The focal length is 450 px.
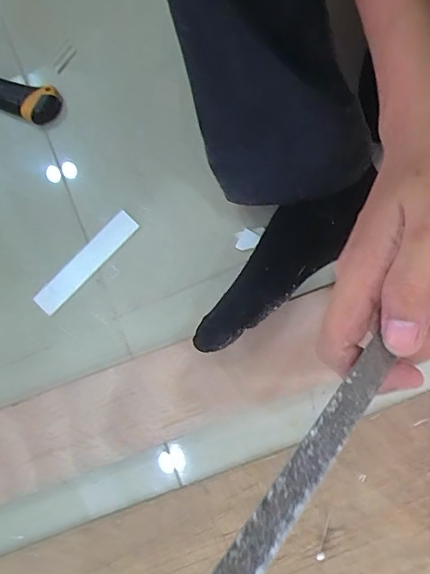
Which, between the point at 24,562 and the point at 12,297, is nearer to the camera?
the point at 24,562

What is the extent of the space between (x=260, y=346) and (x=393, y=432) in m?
0.142

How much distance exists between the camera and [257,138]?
34.9 centimetres

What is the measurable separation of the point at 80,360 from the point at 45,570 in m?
0.186

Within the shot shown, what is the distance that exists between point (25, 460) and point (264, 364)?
0.236m

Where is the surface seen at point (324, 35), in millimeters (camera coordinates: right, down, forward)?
(82, -188, 339)

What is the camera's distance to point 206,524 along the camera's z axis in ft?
1.341

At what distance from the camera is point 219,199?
453 mm

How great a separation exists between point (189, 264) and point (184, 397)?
0.424 feet

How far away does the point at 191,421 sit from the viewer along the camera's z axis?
0.415 metres

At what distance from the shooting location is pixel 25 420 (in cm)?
42.2

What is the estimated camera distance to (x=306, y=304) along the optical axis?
1.380ft

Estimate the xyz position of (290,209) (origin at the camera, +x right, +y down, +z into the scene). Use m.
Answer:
(0.062, -0.063, 0.369)

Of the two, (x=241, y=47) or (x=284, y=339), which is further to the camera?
(x=284, y=339)

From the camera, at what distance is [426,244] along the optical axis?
0.569 feet

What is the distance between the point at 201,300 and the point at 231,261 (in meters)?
0.049

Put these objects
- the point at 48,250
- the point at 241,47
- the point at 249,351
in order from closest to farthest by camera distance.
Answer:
the point at 241,47 → the point at 249,351 → the point at 48,250

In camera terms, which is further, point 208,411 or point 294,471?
point 208,411

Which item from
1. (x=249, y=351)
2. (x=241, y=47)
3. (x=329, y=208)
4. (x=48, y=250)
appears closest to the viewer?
(x=241, y=47)

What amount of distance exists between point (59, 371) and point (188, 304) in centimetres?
14.0

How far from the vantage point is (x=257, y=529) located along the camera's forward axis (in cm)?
15.1

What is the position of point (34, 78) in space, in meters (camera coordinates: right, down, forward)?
(-0.212, -0.244, 0.531)

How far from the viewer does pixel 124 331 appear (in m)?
0.445
